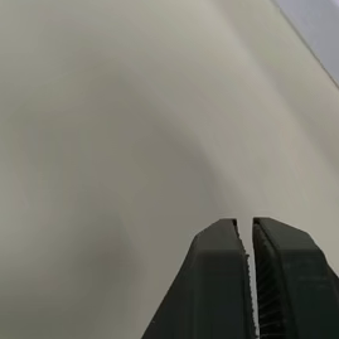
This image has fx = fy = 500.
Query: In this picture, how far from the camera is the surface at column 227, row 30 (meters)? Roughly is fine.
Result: 0.15 meters
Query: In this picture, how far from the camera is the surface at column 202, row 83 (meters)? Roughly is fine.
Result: 0.14 meters
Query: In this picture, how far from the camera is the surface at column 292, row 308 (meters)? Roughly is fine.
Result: 0.06 meters
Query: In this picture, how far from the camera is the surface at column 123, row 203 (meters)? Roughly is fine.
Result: 0.12 meters
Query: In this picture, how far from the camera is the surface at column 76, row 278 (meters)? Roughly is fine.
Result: 0.11 meters
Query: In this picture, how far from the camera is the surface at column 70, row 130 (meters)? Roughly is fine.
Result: 0.13 meters
